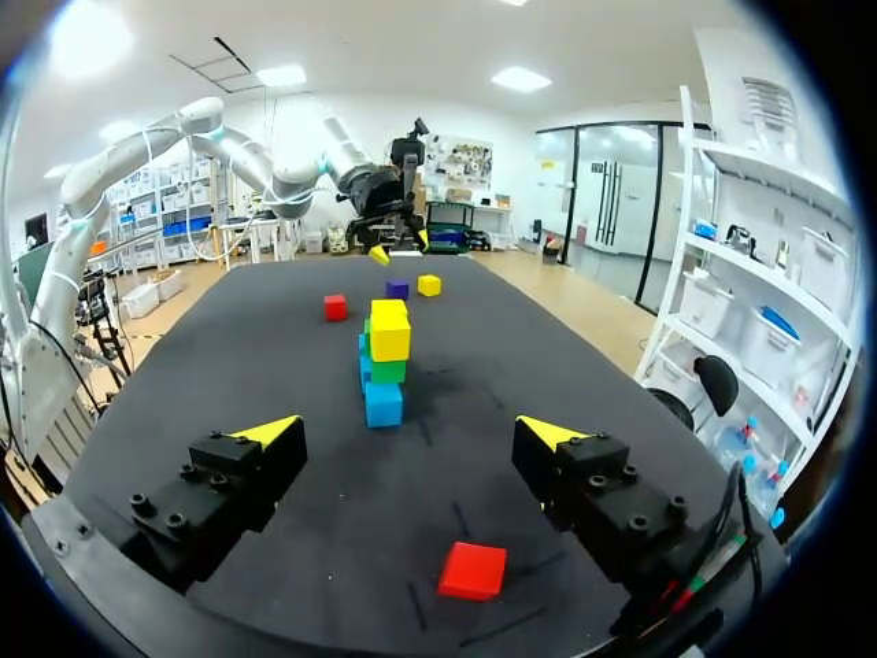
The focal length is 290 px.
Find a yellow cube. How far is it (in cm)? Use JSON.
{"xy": [391, 329], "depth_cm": 22.5}
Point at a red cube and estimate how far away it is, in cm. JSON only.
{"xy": [336, 305], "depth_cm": 42.1}
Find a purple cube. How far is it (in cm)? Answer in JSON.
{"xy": [398, 288], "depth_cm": 49.6}
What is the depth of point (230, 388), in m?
0.26
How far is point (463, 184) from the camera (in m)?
4.26
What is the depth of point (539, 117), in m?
3.82
